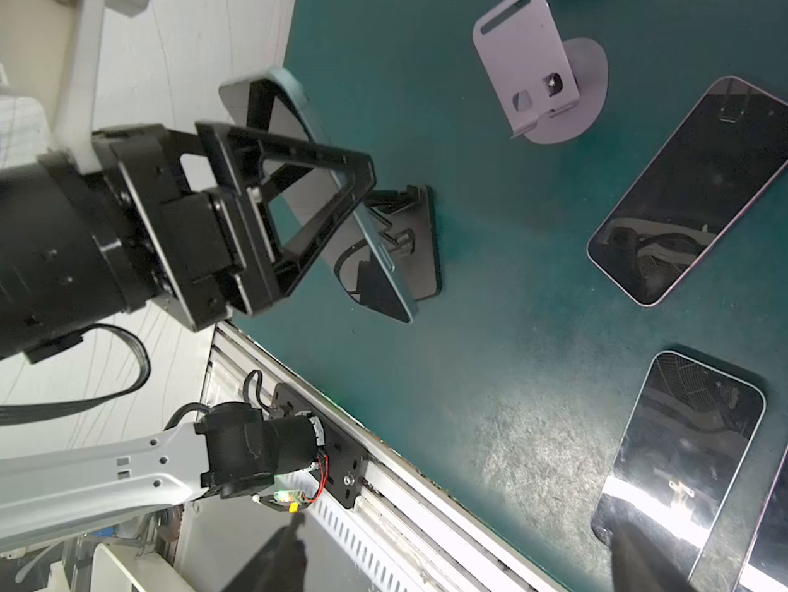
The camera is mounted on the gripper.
Give the depth of the phone at <740, 136> relative to the camera. Measure in millimeters.
Answer: 285
What's the phone at <740, 136>'s width (millimeters)?
Answer: 70
